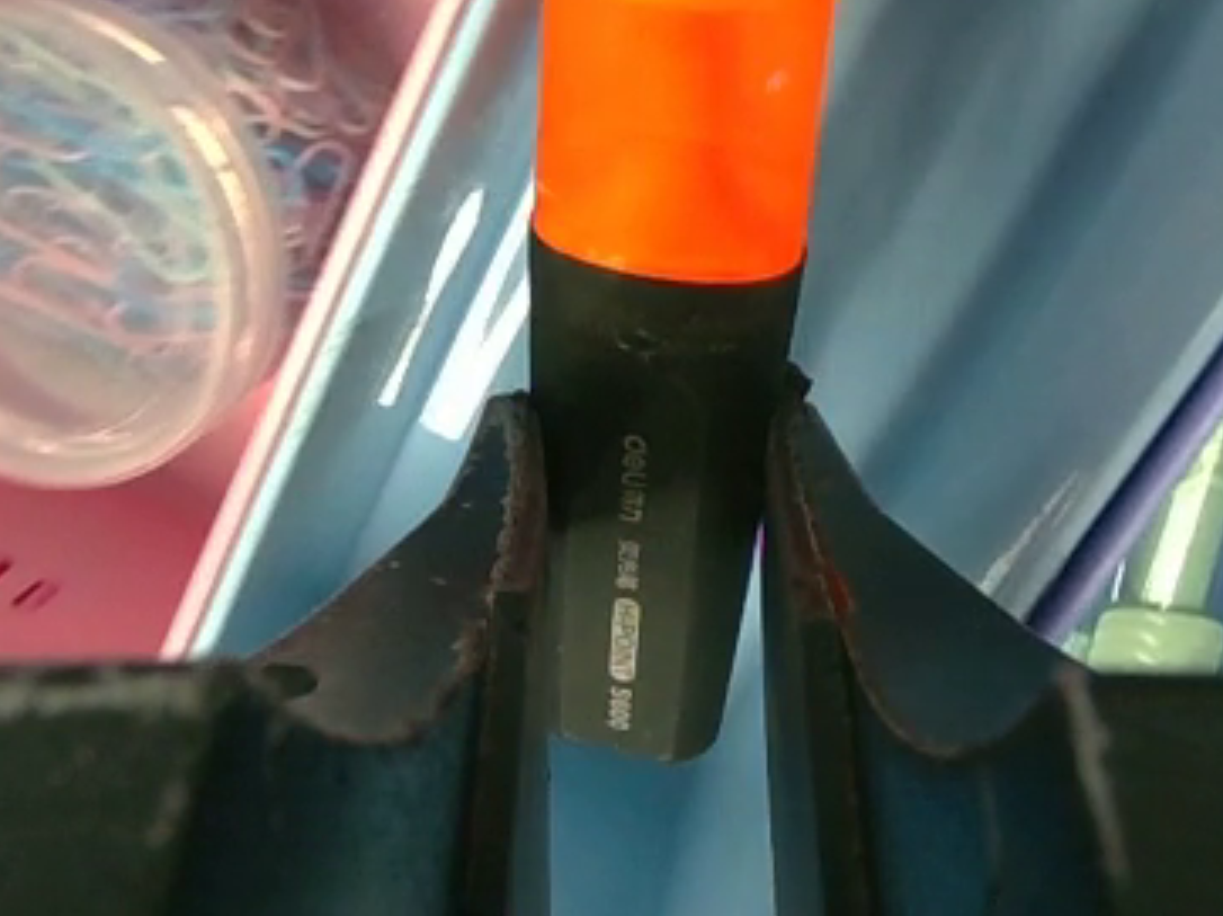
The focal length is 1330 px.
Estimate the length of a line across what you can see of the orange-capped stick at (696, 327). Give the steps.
Real span ≈ 2.4 cm
Edge pixels: (537, 308), (788, 339)
Span in pixels = sqrt((788 - 537)^2 + (339 - 308)^2) = 253 px
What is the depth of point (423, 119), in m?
0.12
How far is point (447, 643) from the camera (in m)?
0.08
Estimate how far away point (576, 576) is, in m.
0.10
